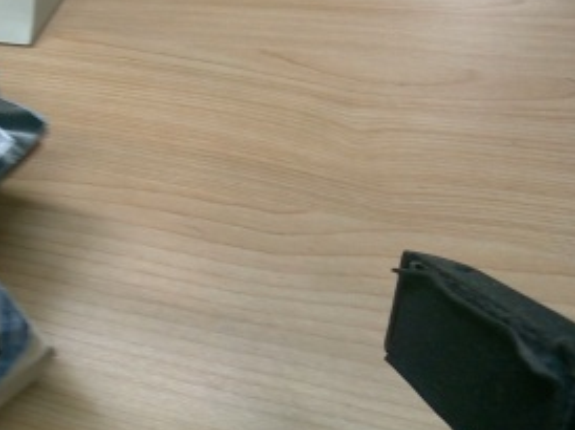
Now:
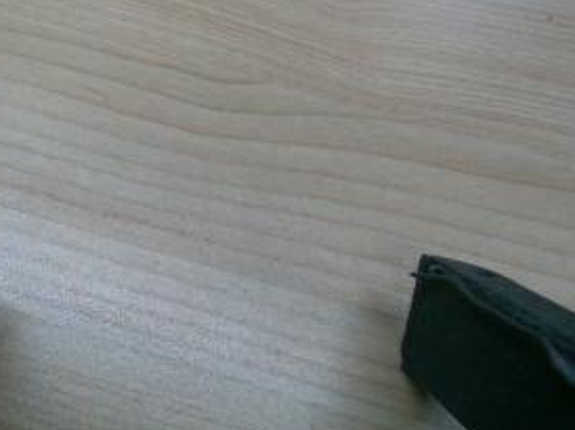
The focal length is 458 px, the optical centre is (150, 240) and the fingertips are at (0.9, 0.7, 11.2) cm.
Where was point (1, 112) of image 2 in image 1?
[131, 248]
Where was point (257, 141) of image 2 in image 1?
[313, 255]
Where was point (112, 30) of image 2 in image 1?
[197, 181]
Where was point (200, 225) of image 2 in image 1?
[283, 319]
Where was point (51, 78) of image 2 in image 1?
[162, 221]
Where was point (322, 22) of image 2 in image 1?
[345, 161]
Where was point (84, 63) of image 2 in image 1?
[183, 208]
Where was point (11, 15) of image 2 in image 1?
[125, 177]
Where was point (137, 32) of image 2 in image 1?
[215, 181]
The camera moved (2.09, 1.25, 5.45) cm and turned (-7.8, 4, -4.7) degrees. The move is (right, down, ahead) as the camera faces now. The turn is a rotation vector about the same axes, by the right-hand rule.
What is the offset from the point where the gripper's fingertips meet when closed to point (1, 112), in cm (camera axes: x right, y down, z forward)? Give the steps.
Match in image 1: (131, 248)
Lens distortion: small
Without the rotation = (131, 248) rotated by (7.8, -4, 4.7) degrees = (101, 182)
Shift in x = 101 - 1 = 100 px
Pixels from centre = 101 - 150 = -49 px
Depth = (focal length * move right - pixels from centre * move ahead) / shift = (458 * 2.09 - (-49) * 5.45) / 100 = (957.22 - (-267.05)) / 100 = 1224.27 / 100 = 12.2 cm
Right of the camera = (x - centre x) * depth / focal length = (1 - 150) * 12.2 / 458 = -4.0 cm
Down from the camera = (y - centre y) * depth / focal length = (112 - 240) * 12.2 / 458 = -3.4 cm
Offset = (right, down, depth) - fingertips = (-4.0, -3.4, 12.2) - (0.9, 0.7, 11.2) = (-4.9, -4.1, 1.0) cm
Between the fingers? no
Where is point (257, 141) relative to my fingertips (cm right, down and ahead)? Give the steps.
Match in image 1: (313, 255)
Lens distortion: small
Without the rotation = (313, 255) rotated by (7.8, -4, 4.7) degrees = (279, 205)
Shift in y = 205 - 141 = 64 px
Pixels from centre = 205 - 240 = -35 px
Depth = (focal length * move down - pixels from centre * move ahead) / shift = (458 * 1.25 - (-35) * 5.45) / 64 = (572.5 - (-190.75)) / 64 = 763.25 / 64 = 11.9 cm
Right of the camera = (x - centre x) * depth / focal length = (257 - 150) * 11.9 / 458 = 2.8 cm
Down from the camera = (y - centre y) * depth / focal length = (141 - 240) * 11.9 / 458 = -2.6 cm
Offset = (right, down, depth) - fingertips = (2.8, -2.6, 11.9) - (0.9, 0.7, 11.2) = (1.9, -3.3, 0.7) cm
Between the fingers? no
